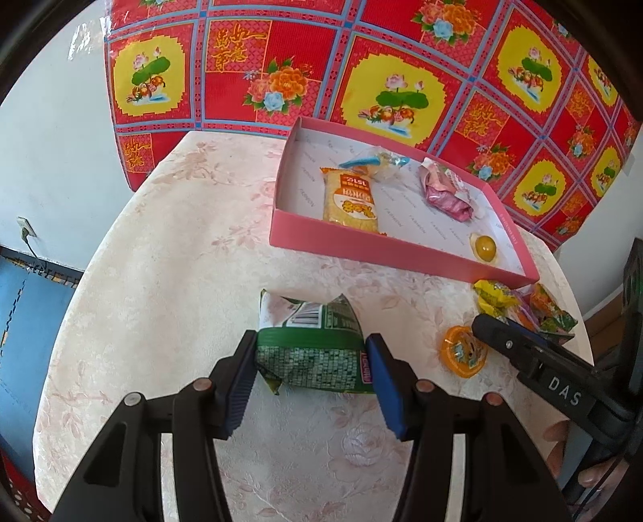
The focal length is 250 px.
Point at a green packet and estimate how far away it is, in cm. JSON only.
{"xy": [309, 345], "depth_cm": 10.3}
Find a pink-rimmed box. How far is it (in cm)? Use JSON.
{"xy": [409, 225], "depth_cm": 21.3}
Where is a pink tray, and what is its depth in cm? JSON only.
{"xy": [293, 231], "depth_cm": 15.1}
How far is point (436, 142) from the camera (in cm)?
24.8
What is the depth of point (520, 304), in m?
0.173
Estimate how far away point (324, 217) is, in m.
0.168
